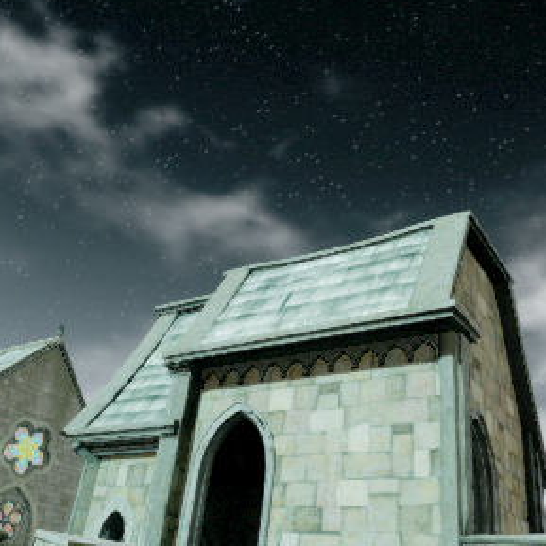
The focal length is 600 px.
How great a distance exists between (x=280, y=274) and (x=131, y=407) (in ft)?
15.9

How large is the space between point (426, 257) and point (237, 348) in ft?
14.3

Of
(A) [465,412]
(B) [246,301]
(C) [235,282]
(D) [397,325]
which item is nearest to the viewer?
(A) [465,412]

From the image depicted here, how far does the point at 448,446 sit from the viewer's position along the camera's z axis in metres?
9.77

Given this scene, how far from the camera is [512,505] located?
12.6 m

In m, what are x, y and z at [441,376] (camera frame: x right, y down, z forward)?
(3.01, 1.89, 10.43)

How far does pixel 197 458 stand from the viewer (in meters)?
12.9

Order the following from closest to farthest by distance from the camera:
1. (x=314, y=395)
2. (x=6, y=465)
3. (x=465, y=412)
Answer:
(x=465, y=412) < (x=314, y=395) < (x=6, y=465)

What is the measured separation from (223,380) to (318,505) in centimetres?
379

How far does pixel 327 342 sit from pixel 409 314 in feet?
6.29

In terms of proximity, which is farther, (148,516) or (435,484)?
(148,516)

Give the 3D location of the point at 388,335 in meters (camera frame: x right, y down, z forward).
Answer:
(2.21, 1.23, 11.20)

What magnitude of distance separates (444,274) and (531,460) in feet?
19.9

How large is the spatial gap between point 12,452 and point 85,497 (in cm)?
3889

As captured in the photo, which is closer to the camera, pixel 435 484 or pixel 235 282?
pixel 435 484

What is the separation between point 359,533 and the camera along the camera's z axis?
10041 millimetres

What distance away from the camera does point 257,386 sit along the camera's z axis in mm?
12862

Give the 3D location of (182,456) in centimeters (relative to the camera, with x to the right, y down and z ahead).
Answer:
(-188, 399, 1300)

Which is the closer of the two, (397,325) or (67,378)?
(397,325)

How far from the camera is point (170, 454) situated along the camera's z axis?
508 inches

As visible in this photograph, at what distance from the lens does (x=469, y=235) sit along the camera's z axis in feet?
42.5

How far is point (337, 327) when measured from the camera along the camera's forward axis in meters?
11.5

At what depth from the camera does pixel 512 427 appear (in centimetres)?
1374
